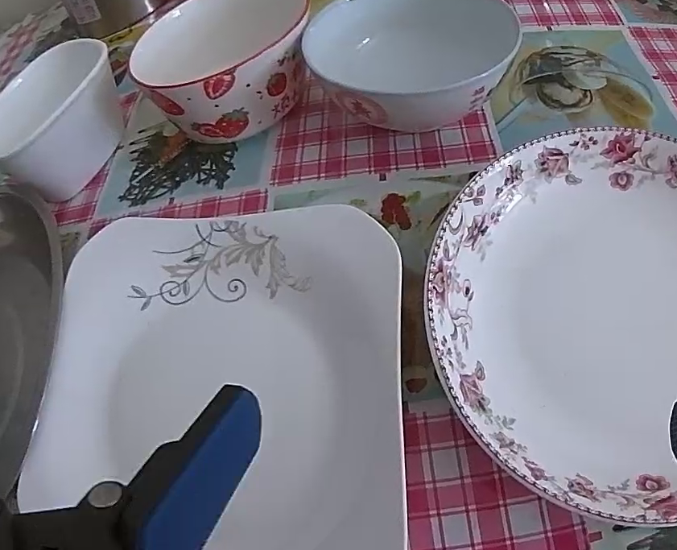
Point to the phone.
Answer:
The camera can't see the phone from here.
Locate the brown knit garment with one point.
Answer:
I can't find the brown knit garment in this picture.
